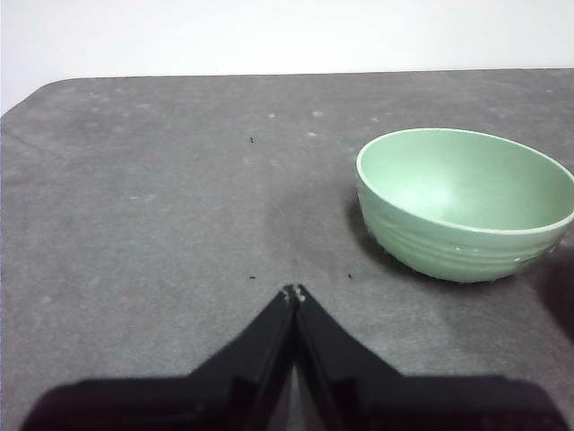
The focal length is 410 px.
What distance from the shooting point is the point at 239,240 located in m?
0.35

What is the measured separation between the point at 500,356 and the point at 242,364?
22.6 centimetres

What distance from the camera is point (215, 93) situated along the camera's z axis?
66.1 cm

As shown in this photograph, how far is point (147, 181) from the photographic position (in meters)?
0.42

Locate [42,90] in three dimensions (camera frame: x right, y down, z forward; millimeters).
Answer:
(-417, -209, 679)

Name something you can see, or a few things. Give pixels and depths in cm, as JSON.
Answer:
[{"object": "green bowl", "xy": [462, 202], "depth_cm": 35.6}]

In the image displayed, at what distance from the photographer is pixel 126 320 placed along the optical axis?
27.4 centimetres

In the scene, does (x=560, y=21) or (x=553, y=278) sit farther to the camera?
(x=560, y=21)

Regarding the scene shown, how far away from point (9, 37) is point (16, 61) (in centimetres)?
4.0

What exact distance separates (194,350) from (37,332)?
0.10 metres

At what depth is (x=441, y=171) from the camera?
0.36m

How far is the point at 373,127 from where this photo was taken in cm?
54.9

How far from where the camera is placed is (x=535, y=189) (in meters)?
0.31

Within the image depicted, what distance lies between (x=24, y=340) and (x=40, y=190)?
0.20 m

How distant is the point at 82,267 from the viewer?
31.7cm

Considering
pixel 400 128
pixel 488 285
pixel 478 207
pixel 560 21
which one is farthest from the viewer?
pixel 560 21

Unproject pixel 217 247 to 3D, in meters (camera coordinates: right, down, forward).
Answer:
(-0.064, 0.026, 0.338)

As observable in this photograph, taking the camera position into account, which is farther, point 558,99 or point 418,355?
point 558,99
